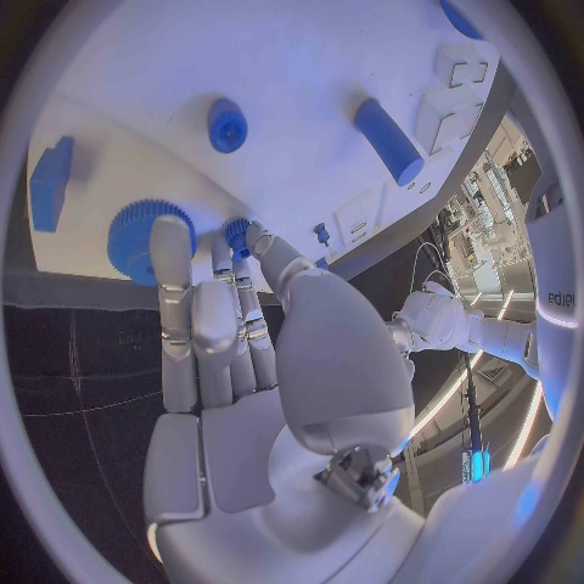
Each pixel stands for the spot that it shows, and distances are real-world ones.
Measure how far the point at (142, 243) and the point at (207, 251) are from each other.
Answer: Around 6.1 cm.
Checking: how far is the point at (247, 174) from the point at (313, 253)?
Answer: approx 18.1 cm
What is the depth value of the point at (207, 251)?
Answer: Around 13.6 cm.
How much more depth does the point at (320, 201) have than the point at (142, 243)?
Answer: That's about 6.2 cm.
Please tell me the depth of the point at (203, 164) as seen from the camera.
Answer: Its depth is about 6.3 cm.
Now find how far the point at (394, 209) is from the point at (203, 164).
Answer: Approximately 26.4 cm.
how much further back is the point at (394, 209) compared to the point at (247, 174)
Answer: 13.4 cm.
